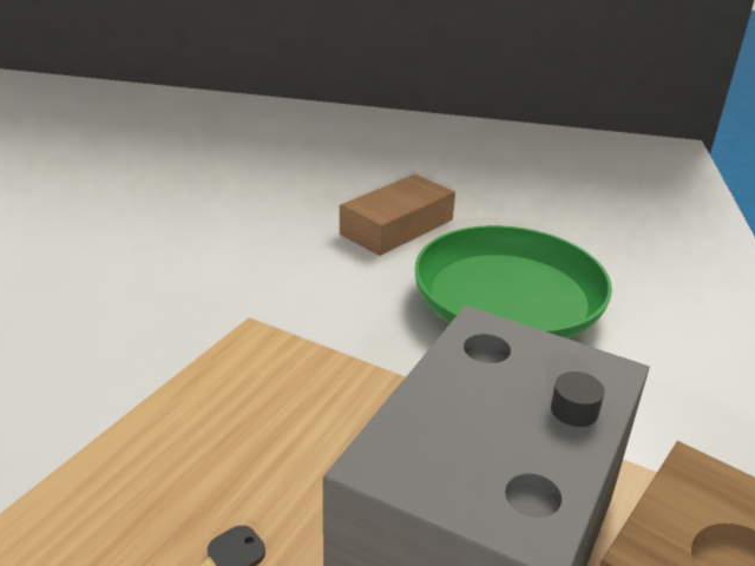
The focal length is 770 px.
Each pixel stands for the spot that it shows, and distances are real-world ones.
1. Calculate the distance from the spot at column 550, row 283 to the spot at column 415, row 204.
11 centimeters
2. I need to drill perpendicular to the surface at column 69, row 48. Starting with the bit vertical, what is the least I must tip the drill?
90°
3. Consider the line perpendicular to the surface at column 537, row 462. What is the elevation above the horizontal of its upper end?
90°
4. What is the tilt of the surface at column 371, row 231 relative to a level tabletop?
90°
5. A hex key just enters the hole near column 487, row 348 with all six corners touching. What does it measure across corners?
2 centimeters
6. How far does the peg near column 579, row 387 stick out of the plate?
1 centimeter
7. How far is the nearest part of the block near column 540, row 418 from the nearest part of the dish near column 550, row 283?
7 centimeters
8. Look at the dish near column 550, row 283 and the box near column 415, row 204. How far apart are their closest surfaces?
3 centimeters
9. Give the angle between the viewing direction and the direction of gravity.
57°
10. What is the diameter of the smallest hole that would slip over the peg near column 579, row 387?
2 centimeters
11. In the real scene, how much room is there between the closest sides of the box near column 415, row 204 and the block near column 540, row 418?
17 centimeters
